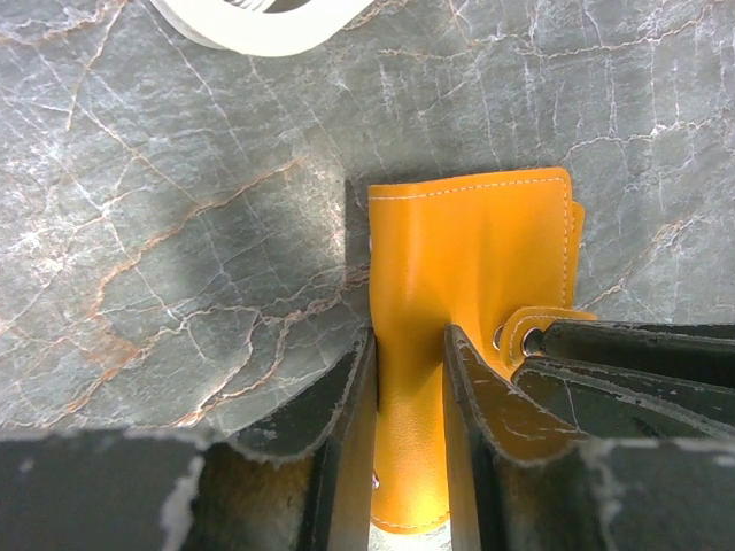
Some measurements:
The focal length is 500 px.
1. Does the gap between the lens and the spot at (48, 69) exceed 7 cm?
Yes
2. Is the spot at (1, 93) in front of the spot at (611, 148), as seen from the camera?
Yes
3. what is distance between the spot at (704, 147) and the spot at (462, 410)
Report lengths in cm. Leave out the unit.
16.6
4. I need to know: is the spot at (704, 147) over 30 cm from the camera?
No
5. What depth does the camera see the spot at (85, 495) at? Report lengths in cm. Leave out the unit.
3.3
